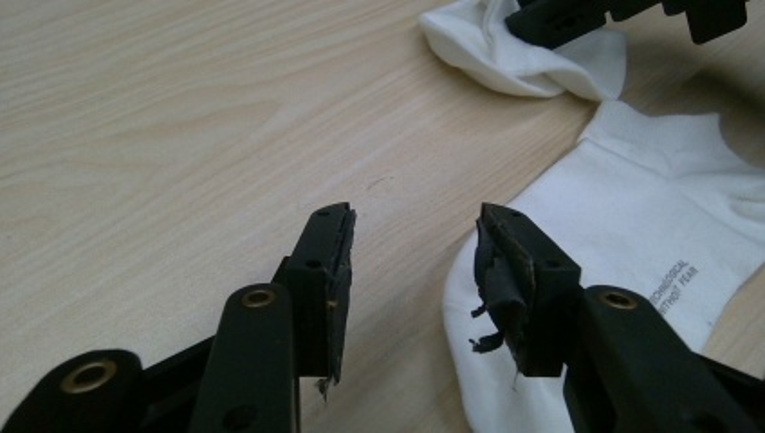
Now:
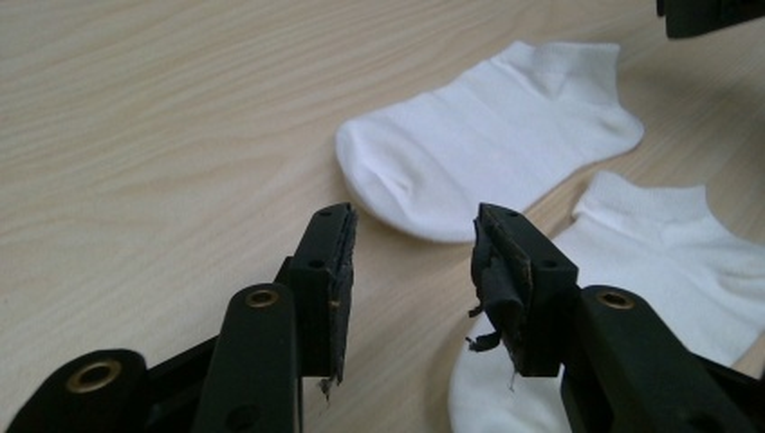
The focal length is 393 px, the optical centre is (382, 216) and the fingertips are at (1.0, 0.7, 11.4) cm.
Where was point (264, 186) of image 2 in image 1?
[259, 130]
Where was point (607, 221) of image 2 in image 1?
[612, 147]
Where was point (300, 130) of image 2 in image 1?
[295, 77]
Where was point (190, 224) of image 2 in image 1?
[186, 166]
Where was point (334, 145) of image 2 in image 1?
[329, 90]
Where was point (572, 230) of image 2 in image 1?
[575, 153]
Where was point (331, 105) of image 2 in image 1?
[326, 53]
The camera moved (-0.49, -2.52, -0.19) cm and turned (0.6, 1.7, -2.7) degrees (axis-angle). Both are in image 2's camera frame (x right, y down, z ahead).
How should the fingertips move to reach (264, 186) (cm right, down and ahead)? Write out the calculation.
In image 1: (259, 130)
Lens distortion: small
With the camera's turn undone = (259, 130) rotated by (-0.6, -1.7, 2.7) degrees = (251, 127)
Parallax in y = 127 - 186 = -59 px
Pixels from centre = 127 - 216 = -89 px
Depth = (focal length * move down - pixels from centre * move ahead) / parallax = (393 * (-2.52) - (-89) * (-0.19)) / (-59) = (-990.36 - 16.91) / (-59) = -1007.27 / (-59) = 17.1 cm
Right of the camera = (x - centre x) * depth / focal length = (264 - 382) * 17.1 / 393 = -5.1 cm
Down from the camera = (y - centre y) * depth / focal length = (186 - 216) * 17.1 / 393 = -1.3 cm
From the fingertips = (right, down, depth) - fingertips = (-5.1, -1.3, 17.1) - (1.0, 0.7, 11.4) = (-6.1, -2.0, 5.7) cm
Between the fingers? no
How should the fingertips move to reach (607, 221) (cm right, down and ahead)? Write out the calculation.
In image 1: (612, 147)
Lens distortion: small
With the camera's turn undone = (612, 147) rotated by (-0.6, -1.7, 2.7) degrees = (599, 163)
Parallax in y = 163 - 221 = -58 px
Pixels from centre = 163 - 216 = -53 px
Depth = (focal length * move down - pixels from centre * move ahead) / parallax = (393 * (-2.52) - (-53) * (-0.19)) / (-58) = (-990.36 - 10.07) / (-58) = -1000.43 / (-58) = 17.2 cm
Right of the camera = (x - centre x) * depth / focal length = (607 - 382) * 17.2 / 393 = 9.8 cm
Down from the camera = (y - centre y) * depth / focal length = (221 - 216) * 17.2 / 393 = 0.2 cm
From the fingertips = (right, down, depth) - fingertips = (9.8, 0.2, 17.2) - (1.0, 0.7, 11.4) = (8.8, -0.5, 5.8) cm
Between the fingers? no
